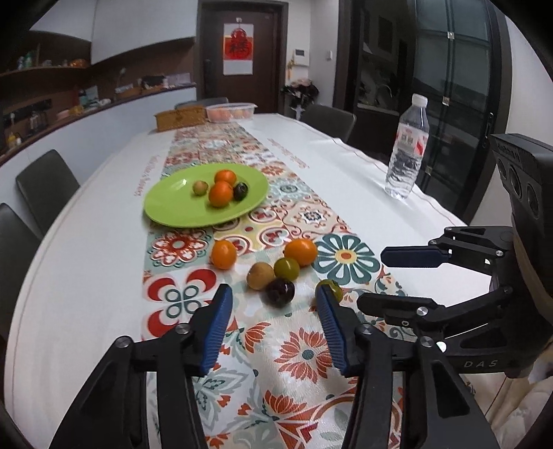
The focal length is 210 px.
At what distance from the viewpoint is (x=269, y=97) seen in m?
2.14

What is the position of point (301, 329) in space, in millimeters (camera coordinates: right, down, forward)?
(26, 88, 183)

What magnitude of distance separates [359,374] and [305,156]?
21.41 inches

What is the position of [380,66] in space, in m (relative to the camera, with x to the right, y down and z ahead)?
(1.437, -2.287, 1.926)

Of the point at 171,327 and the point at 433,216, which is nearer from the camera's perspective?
the point at 171,327

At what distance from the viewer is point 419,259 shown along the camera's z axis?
14.2cm

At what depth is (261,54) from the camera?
1.76 metres

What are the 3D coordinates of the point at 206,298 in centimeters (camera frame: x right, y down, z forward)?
(-7.0, 6.6, 20.5)

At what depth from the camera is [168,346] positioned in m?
0.06

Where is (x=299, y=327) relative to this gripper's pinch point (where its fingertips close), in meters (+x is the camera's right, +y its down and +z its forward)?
(0.024, 0.052, 0.054)

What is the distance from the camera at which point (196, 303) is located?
0.653ft

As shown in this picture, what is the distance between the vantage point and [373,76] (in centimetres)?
202.2

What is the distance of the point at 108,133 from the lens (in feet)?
4.31

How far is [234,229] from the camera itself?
0.29m

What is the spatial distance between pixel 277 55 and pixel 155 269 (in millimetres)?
2581

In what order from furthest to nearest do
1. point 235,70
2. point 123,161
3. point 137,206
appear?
point 235,70 > point 123,161 > point 137,206

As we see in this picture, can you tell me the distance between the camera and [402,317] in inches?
3.97

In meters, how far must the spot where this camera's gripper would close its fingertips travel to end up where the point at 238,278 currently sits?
0.10

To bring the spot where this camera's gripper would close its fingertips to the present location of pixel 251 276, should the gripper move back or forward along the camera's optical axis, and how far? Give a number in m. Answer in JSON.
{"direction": "forward", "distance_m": 0.074}

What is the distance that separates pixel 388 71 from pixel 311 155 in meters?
2.95

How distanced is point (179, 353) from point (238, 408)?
11.3 centimetres

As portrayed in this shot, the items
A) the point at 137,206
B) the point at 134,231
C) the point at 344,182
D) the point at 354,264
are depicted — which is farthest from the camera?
the point at 344,182

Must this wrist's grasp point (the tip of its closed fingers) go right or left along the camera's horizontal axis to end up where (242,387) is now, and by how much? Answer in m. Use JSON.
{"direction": "left", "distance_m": 0.025}

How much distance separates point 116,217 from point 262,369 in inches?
13.83

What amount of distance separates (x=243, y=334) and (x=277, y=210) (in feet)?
0.67

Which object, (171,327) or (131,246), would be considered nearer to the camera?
(171,327)
